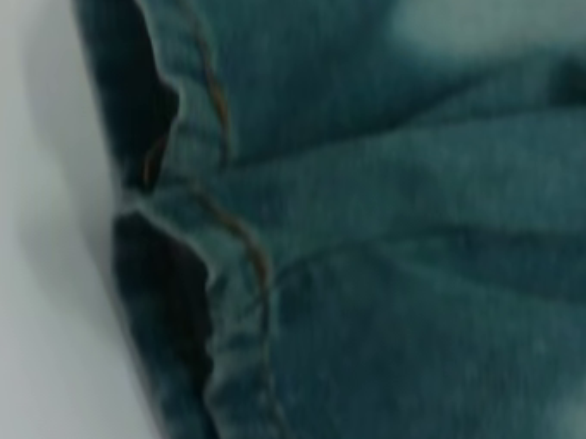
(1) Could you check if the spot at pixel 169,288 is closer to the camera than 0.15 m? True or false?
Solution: False
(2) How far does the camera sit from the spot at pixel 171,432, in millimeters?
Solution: Roughly 233 mm
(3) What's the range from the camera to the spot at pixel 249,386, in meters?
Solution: Roughly 0.246 m
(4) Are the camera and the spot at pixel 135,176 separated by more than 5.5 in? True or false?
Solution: True
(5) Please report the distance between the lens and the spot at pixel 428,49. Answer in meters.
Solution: Roughly 0.338 m
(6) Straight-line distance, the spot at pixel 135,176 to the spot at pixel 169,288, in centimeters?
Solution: Roughly 3.1 cm
